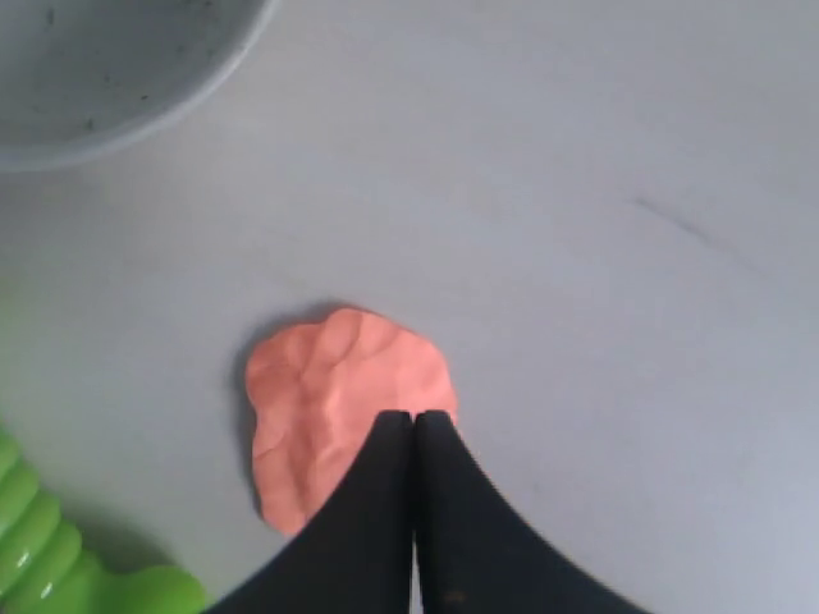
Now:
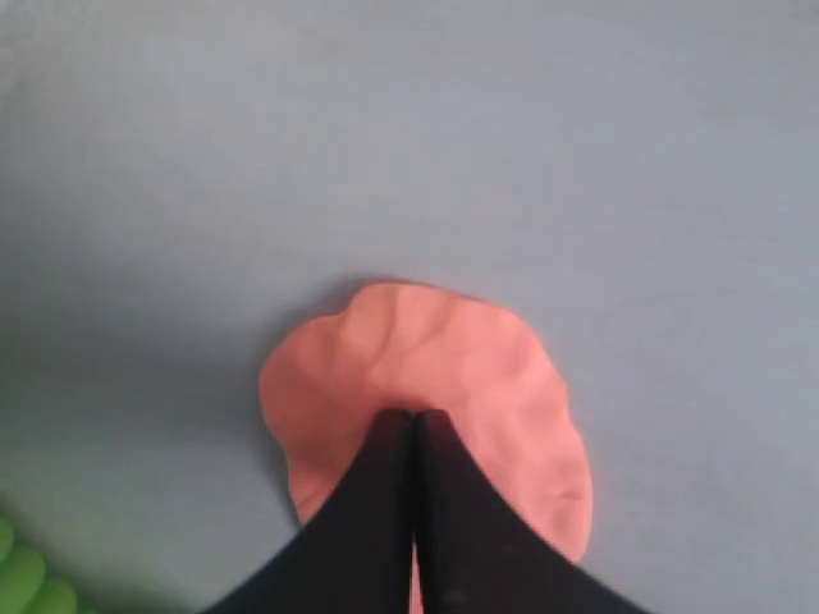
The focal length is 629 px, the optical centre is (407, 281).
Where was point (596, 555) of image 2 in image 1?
hidden
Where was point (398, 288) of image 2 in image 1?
[362, 313]
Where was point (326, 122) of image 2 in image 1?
[332, 192]
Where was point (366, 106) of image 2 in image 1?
[361, 188]
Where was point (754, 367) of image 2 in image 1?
[571, 404]
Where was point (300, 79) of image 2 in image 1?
[319, 160]
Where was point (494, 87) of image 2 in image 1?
[446, 196]
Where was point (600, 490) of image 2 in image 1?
hidden
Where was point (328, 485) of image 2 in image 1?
[285, 442]
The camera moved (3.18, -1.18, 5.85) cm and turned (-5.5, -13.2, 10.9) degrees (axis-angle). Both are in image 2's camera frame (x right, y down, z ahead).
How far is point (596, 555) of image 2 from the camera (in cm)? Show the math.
Same point in image 1: hidden, so can't triangulate
Depth by eye ≈ 13.5 cm
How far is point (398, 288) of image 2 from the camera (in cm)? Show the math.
Same point in image 1: (362, 313)
Lens distortion: small
Without the rotation = (362, 313) rotated by (5.5, 13.2, -10.9) degrees = (508, 247)
Parallax in x = 508 - 398 = 110 px
Pixels from centre = 508 - 407 = 101 px
Depth = (focal length * move right - pixels from centre * move ahead) / parallax = (629 * 3.18 - 101 * 5.85) / 110 = (2000.22 - 590.85) / 110 = 1409.37 / 110 = 12.8 cm
